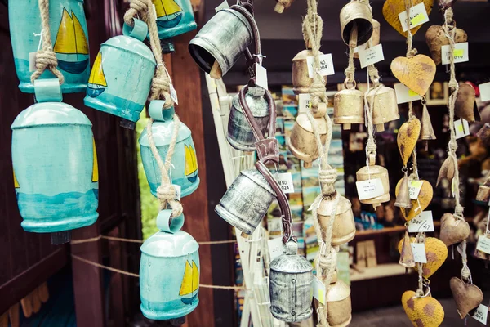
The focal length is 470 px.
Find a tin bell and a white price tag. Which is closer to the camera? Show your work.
Tin bell: at (54, 165), depth ≈ 53.0 cm
White price tag: at (370, 188), depth ≈ 78.7 cm
Depths: 53.0 < 78.7
Closer: tin bell
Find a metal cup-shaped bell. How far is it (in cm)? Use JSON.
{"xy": [291, 285], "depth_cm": 60.4}
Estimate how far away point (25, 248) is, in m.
0.85
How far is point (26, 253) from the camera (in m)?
0.85
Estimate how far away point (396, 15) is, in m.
0.87
